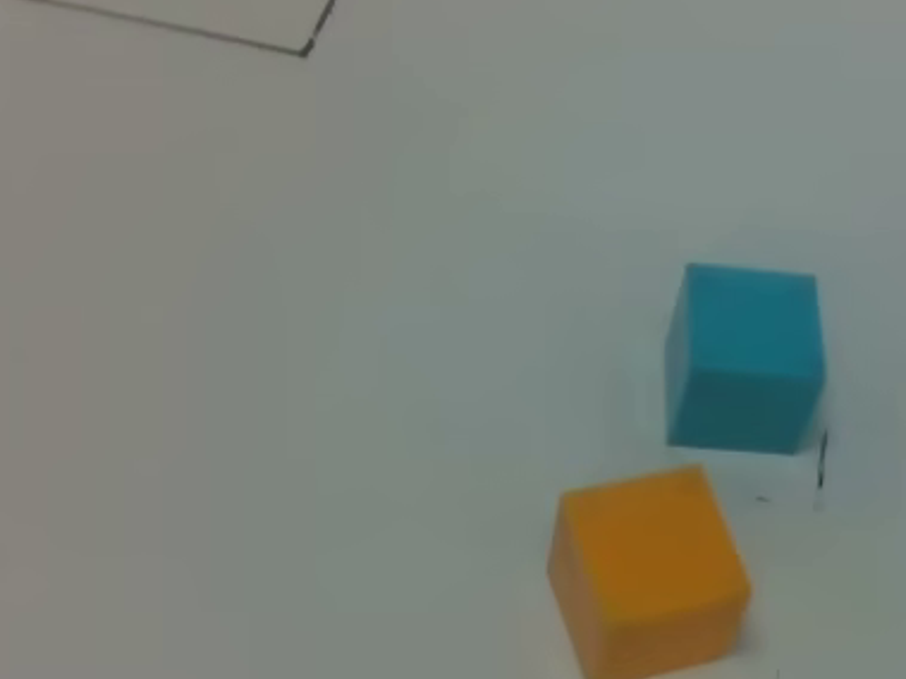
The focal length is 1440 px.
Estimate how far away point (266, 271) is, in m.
0.467
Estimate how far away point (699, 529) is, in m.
0.377
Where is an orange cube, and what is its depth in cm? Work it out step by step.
Pixel: (651, 572)
Edges: (623, 481), (674, 670)
Span in pixels = √((674 − 623)² + (670 − 481)²) = 196 px
Physical span ≈ 5.3 cm
Depth = focal length × physical span ÷ span in pixels = 1440 × 5.3 ÷ 196 = 38.9 cm
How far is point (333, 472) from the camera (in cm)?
42.0
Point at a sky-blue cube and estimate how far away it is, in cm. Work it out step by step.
Pixel: (747, 355)
Edges: (738, 450), (752, 268)
Span in pixels = √((752 − 738)² + (450 − 268)²) = 183 px
Physical span ≈ 5.5 cm
Depth = focal length × physical span ÷ span in pixels = 1440 × 5.5 ÷ 183 = 43.3 cm
